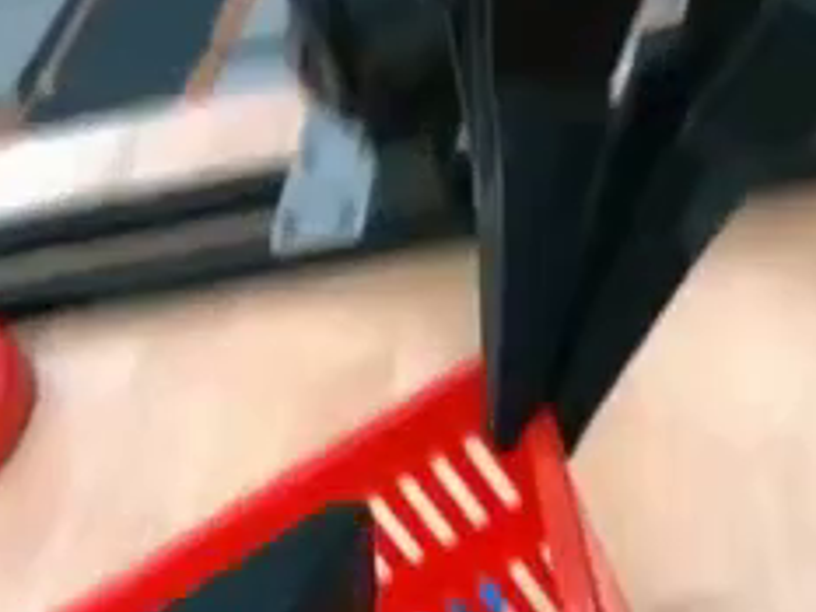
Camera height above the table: 35.1 centimetres
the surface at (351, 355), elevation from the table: 0.0 centimetres
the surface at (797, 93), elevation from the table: 25.5 centimetres
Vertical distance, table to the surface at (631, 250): 24.0 centimetres
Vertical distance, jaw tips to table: 25.6 centimetres
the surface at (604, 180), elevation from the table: 24.5 centimetres
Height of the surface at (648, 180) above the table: 24.8 centimetres
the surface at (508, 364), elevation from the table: 23.1 centimetres
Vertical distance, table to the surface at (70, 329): 0.0 centimetres
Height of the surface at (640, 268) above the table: 23.7 centimetres
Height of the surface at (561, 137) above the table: 25.8 centimetres
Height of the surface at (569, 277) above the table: 24.0 centimetres
